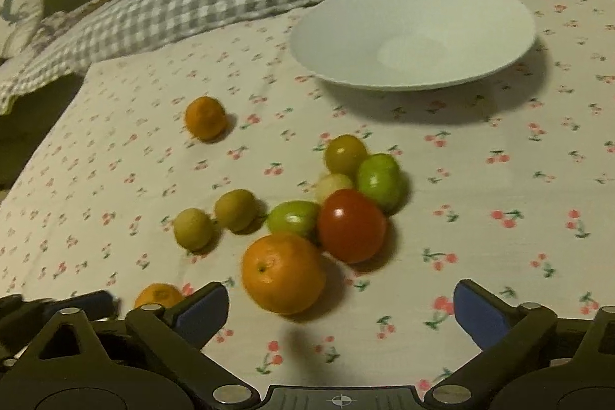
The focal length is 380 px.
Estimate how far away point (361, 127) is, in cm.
27.8
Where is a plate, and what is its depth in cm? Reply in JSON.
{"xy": [413, 32], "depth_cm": 34.1}
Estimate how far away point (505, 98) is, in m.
0.262
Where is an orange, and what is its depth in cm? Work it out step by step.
Location: (282, 265)
Edges: (274, 234), (292, 314)
Apparent span = sqrt((292 - 274)^2 + (314 - 234)^2) = 82 px
Real span ≈ 4.1 cm
Distance from the camera = focal length * real span / apparent span = 380 * 4.1 / 82 = 19.0 cm
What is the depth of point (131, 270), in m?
0.236
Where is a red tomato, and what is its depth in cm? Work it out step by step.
Location: (352, 227)
Edges: (322, 206), (379, 249)
Apparent span = sqrt((379 - 322)^2 + (249 - 206)^2) = 71 px
Real span ≈ 3.7 cm
Distance from the camera = focal length * real span / apparent span = 380 * 3.7 / 71 = 19.8 cm
